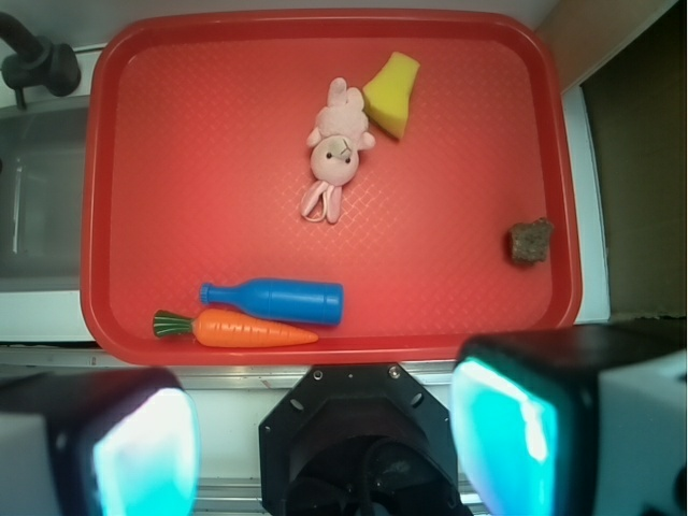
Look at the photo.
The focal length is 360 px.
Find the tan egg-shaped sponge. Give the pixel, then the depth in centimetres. not found
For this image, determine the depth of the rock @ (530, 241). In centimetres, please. 27.4
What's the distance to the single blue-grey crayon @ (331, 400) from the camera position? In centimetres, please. single blue-grey crayon not visible
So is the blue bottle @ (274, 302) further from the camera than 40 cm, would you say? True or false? false
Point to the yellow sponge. (391, 94)
